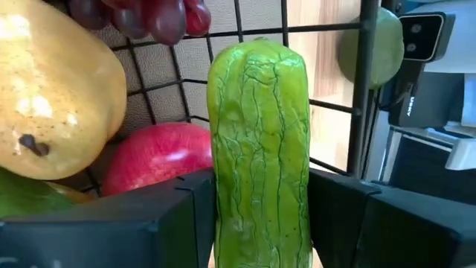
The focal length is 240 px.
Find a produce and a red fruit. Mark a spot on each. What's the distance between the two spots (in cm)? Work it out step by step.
Produce: at (256, 97), depth: about 8.1 cm
Red fruit: at (164, 18), depth: about 9.8 cm
Gap in the image plane: about 5.1 cm
Depth gap = 9.8 - 8.1 = 1.7 cm
Total distance = sqrt(gap in the image plane^2 + depth gap^2) = sqrt(5.1^2 + 1.7^2) = 5.4 cm
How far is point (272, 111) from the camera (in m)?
0.08
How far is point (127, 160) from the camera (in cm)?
11.7
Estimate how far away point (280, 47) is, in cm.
8.5
